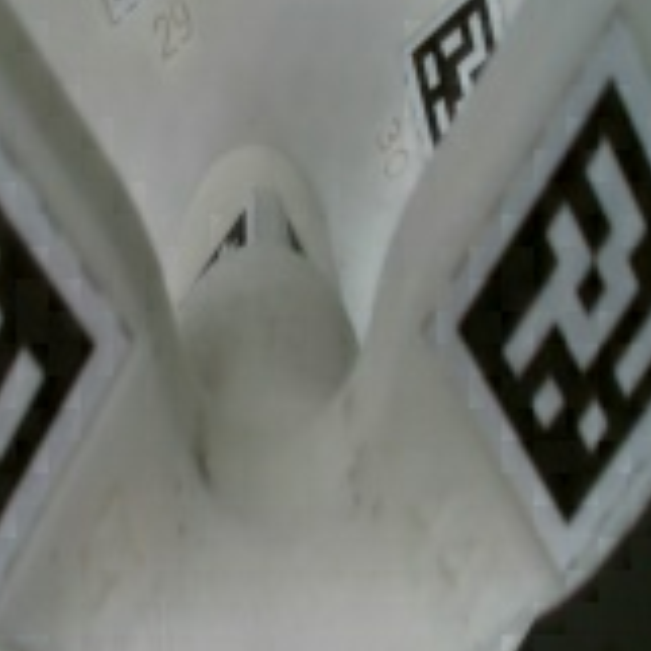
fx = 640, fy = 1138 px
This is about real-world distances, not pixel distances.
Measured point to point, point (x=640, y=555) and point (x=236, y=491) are 19 centimeters apart.
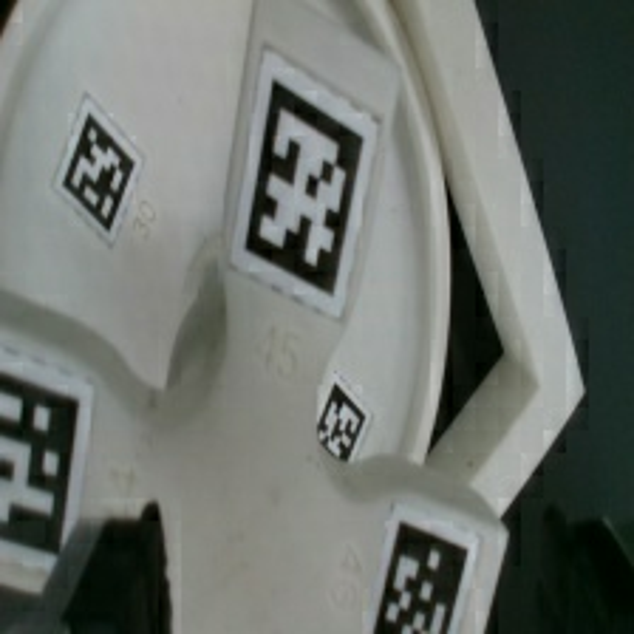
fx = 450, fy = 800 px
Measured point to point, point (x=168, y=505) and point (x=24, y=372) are 3 centimeters apart.
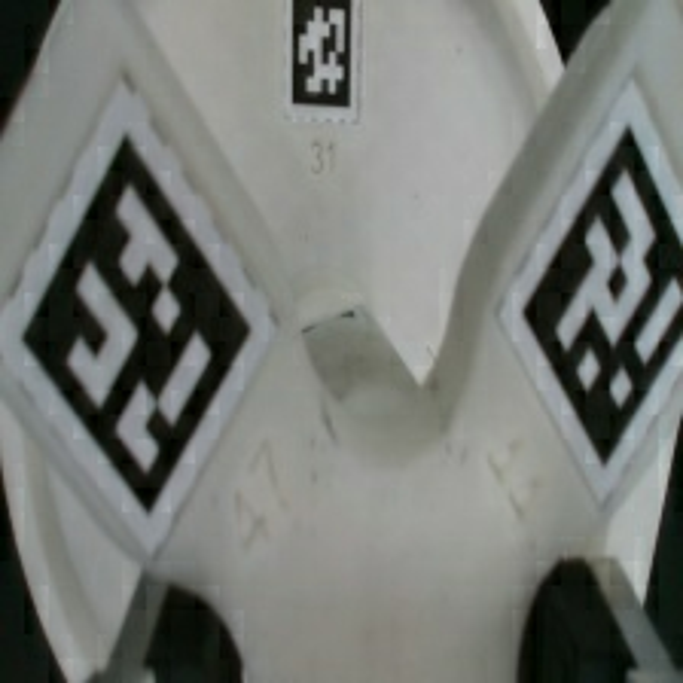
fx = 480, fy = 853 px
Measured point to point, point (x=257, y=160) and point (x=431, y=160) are 6 centimeters apart.
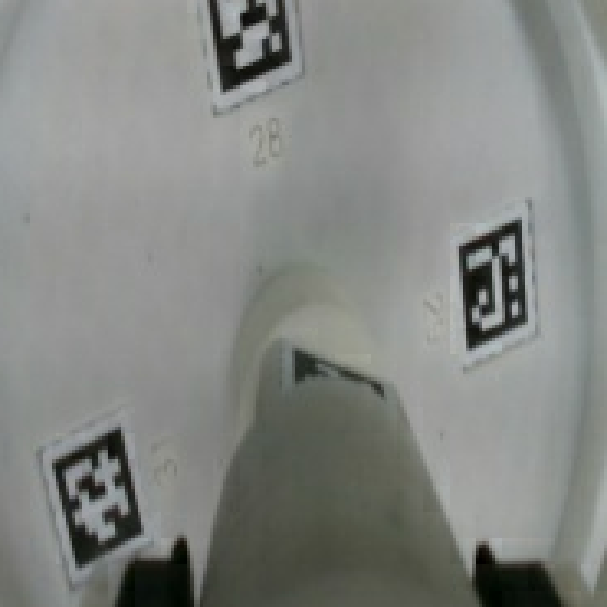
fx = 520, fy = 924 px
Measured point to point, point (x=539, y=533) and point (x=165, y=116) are 14 centimeters apart.
